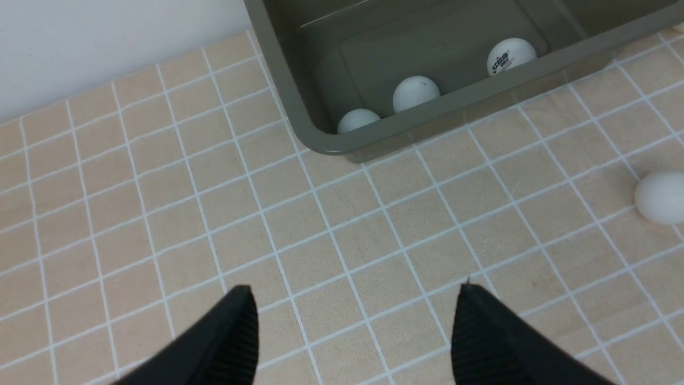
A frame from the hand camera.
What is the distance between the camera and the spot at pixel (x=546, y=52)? Around 17.0 in.
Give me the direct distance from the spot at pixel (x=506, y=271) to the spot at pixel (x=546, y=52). Somewhere around 8.1 in.
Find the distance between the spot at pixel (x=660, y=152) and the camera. The spot at pixel (x=660, y=152) sits about 15.1 in away.
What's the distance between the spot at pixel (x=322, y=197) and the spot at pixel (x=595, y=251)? Around 8.4 in, point to point.
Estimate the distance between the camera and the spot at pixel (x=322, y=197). I'd say 15.9 in.
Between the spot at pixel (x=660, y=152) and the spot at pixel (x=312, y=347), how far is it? Around 12.3 in, point to point.
